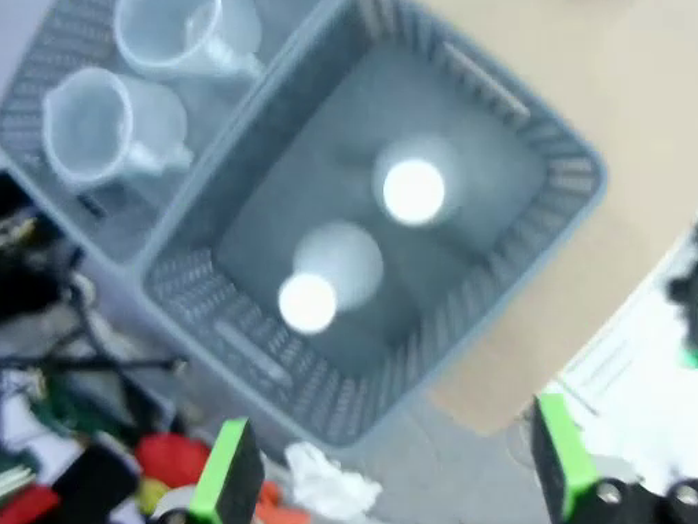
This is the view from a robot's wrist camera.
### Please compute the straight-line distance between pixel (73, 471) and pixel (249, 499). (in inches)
53.9in or so.

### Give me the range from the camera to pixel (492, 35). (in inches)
About 16.2in from the camera.

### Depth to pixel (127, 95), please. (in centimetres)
Close to 35.5cm.

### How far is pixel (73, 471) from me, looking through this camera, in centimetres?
Pixel (73, 471) sits about 115.2cm away.

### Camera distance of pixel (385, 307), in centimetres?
Close to 46.7cm.

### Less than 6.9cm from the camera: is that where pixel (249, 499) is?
no

